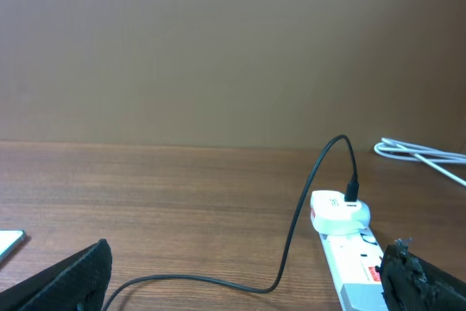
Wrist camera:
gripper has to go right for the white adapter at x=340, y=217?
Yes.
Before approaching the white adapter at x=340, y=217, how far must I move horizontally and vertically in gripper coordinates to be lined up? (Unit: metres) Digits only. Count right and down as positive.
(0.112, 0.139)
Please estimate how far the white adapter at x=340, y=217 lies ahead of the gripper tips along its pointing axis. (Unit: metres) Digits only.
0.207
